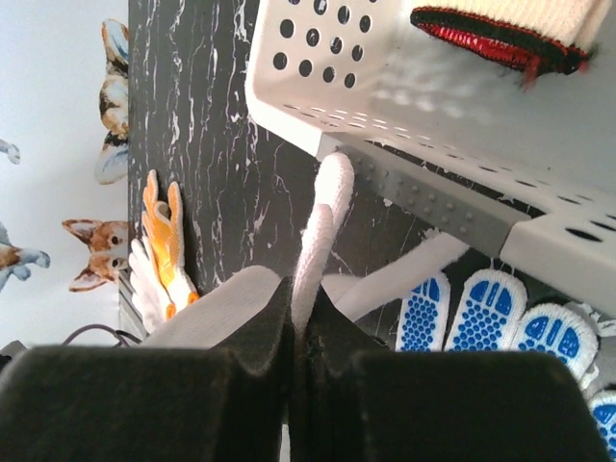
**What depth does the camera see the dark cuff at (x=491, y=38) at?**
About 6.0 in.

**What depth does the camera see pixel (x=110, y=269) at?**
About 30.2 in.

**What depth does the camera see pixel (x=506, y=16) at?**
About 5.7 in.

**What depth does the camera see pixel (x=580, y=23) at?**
About 5.2 in.

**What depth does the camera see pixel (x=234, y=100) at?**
About 14.4 in.

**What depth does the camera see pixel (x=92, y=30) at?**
About 25.6 in.

